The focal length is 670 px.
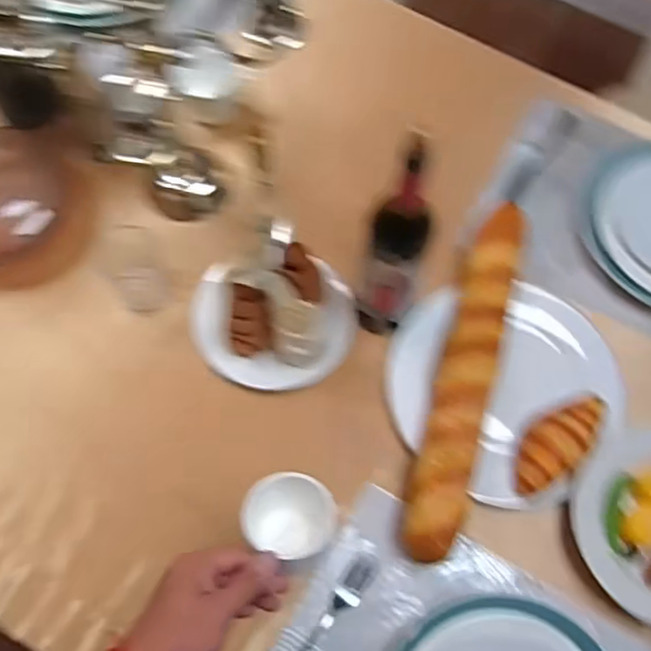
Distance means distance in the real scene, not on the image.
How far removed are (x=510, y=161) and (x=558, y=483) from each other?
1.518ft

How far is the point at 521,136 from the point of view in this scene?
102.1 cm

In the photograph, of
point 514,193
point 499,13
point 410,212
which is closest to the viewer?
point 410,212

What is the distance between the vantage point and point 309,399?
802mm

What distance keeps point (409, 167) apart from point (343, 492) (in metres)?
0.374

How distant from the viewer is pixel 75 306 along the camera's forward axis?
0.841 metres

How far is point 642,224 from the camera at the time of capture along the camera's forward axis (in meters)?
0.906

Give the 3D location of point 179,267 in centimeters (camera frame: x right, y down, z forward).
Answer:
(-18.3, -7.2, 85.4)

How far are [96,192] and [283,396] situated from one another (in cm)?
39.2

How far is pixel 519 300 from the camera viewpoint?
2.792 feet

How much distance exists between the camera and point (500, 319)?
2.638 ft

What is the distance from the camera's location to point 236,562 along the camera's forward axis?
0.503 metres

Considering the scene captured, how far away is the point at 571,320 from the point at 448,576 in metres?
0.345

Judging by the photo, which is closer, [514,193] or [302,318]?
[302,318]

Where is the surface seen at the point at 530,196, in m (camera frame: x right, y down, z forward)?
(0.307, -0.192, 1.004)

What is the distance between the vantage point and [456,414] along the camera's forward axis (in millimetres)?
745

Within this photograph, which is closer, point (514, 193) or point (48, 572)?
point (48, 572)

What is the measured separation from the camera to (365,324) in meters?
0.842

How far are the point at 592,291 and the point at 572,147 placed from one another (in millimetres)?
226

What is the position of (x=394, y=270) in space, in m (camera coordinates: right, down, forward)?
(0.074, -0.058, 0.717)

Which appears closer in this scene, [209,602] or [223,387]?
[209,602]

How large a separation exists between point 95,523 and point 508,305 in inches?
22.02

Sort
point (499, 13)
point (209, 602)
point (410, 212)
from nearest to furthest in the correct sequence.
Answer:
1. point (209, 602)
2. point (410, 212)
3. point (499, 13)
